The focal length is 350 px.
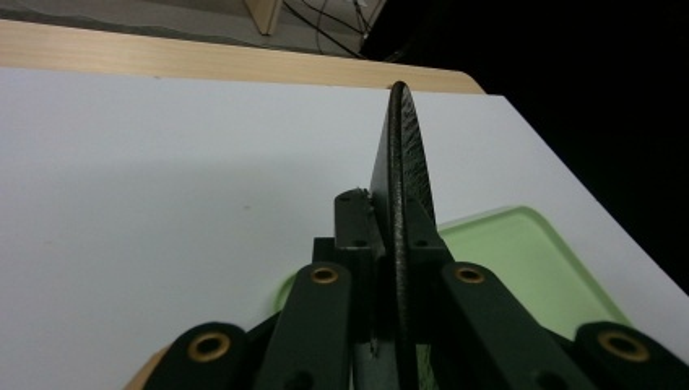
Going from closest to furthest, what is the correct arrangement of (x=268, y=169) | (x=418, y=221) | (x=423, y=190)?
(x=418, y=221) < (x=423, y=190) < (x=268, y=169)

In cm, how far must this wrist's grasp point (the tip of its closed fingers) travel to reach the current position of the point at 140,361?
17.7

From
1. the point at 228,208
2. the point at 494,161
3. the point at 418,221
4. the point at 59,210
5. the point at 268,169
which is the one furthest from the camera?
the point at 494,161

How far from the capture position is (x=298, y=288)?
6.9 centimetres

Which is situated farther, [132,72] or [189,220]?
[132,72]

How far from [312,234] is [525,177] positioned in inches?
14.81

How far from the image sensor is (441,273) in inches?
2.83

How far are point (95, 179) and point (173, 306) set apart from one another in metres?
0.11

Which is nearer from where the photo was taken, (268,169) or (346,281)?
(346,281)

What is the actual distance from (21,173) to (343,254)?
0.877 feet

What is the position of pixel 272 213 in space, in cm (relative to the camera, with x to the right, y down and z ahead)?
(-6.0, 1.6, 29.8)

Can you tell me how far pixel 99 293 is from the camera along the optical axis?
0.690 ft

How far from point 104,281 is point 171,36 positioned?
1.51 metres

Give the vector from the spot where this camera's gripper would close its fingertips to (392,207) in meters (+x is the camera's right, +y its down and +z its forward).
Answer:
(0.002, -0.003, -0.024)

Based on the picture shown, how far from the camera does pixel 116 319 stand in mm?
205

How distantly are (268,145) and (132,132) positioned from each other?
116mm

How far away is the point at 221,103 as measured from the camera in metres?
0.35

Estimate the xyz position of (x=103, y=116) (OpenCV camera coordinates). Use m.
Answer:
(-0.198, -0.065, 0.288)

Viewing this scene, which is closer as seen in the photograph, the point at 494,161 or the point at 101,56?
the point at 101,56

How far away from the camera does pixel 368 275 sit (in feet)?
0.27

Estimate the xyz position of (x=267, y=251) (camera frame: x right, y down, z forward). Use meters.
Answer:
(-0.059, 0.044, 0.275)

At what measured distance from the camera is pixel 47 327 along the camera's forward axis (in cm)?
19.1

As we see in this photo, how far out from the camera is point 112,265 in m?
0.22

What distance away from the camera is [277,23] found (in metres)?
1.82

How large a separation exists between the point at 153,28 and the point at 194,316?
1.56 m

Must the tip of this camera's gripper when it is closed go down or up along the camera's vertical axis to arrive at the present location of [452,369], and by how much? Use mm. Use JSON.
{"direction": "down", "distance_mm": 26}

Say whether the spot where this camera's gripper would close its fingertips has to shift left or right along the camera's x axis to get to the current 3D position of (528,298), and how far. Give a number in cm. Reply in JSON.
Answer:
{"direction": "right", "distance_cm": 18.3}
